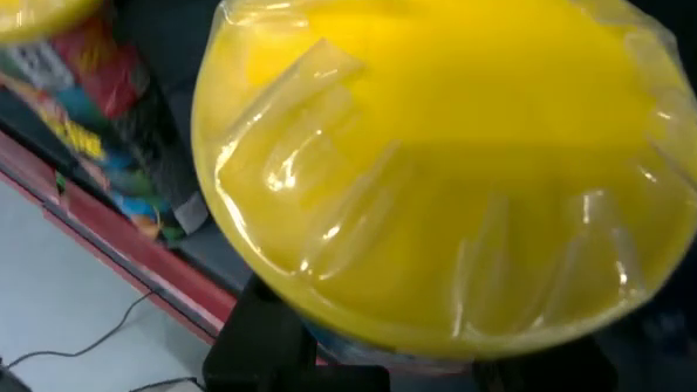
What's the range from the camera to the spot at pixel x=154, y=272?
(A) 186mm
(B) 102mm
(C) 619mm
(D) 339mm
(D) 339mm
How far does the spot at pixel x=122, y=169 lie from the point of view of this shot?
(A) 1635mm
(B) 245mm
(C) 461mm
(D) 868mm
(B) 245mm
What's the camera depth reading for the spot at pixel x=70, y=177?
(A) 379mm
(B) 1300mm
(C) 571mm
(D) 862mm
(A) 379mm
Quick check: how far is the spot at pixel x=47, y=87 from the spot at pixel x=154, y=272?
(A) 357mm
(B) 197mm
(C) 1171mm
(D) 646mm
(B) 197mm
Can you tell how far the spot at pixel x=47, y=87 is from the camera?
(A) 128mm
(B) 184mm
(B) 184mm
closer to camera: the spot at pixel x=6, y=217 or the spot at pixel x=196, y=233?
(A) the spot at pixel x=6, y=217
(B) the spot at pixel x=196, y=233
(B) the spot at pixel x=196, y=233
Need depth of the spot at pixel x=120, y=386 from the camera.
(A) 5248mm
(B) 2415mm
(C) 1111mm
(C) 1111mm
